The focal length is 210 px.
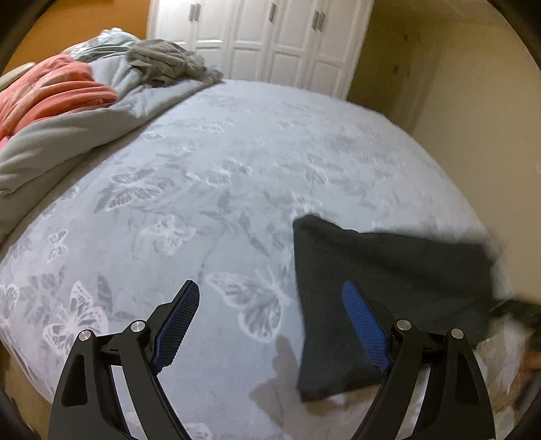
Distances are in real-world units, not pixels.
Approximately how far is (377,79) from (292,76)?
8.347 ft

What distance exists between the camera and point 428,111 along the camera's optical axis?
1.79m

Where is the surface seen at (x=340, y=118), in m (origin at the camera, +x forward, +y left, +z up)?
(0.817, -0.310, 0.493)

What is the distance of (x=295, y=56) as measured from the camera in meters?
1.48

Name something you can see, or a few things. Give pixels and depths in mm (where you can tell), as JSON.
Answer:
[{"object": "crumpled grey duvet", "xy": [101, 108]}, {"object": "grey knitted garment", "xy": [169, 61], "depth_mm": 713}, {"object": "folded dark charcoal fabric pants", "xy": [389, 281], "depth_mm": 254}, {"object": "coral-pink blanket", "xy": [57, 91]}]

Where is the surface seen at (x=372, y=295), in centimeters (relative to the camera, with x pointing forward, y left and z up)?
(23.5, -12.9, -8.6)

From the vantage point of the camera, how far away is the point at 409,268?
0.876 feet

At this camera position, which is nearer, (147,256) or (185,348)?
(185,348)

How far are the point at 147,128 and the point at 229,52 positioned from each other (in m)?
1.72

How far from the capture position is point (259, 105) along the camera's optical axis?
0.75m

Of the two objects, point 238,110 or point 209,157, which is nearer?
point 209,157

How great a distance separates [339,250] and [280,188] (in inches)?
6.10

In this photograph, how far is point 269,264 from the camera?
25.0 cm

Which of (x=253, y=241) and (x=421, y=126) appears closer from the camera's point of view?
(x=253, y=241)

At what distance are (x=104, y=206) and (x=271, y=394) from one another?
35.2 cm

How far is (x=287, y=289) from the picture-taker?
9.08 inches

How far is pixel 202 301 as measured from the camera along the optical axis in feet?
0.66

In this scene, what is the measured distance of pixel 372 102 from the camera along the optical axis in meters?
3.23
